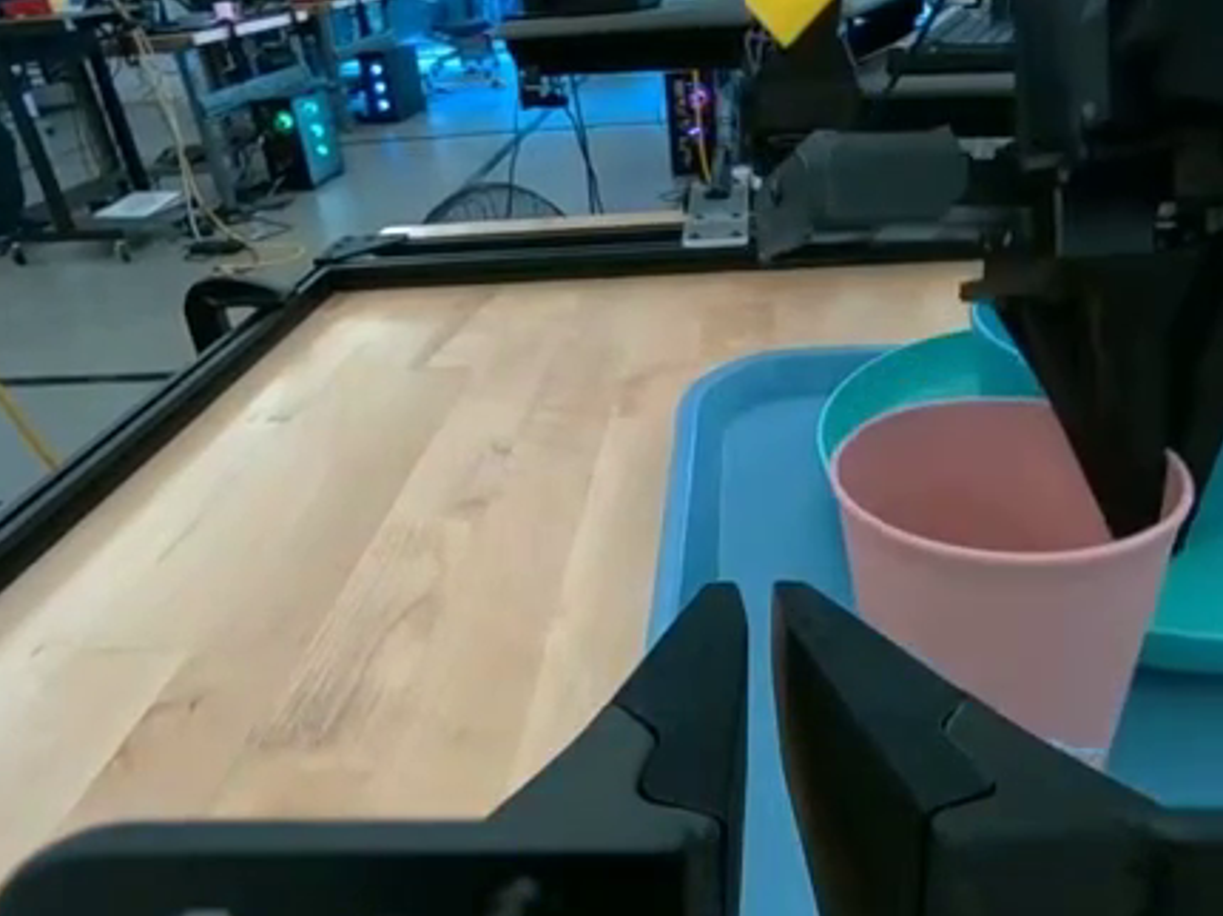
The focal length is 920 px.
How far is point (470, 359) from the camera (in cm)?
59.2
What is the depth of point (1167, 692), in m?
0.30
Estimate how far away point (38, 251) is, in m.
3.86
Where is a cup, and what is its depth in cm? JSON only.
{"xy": [1005, 587], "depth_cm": 19.0}
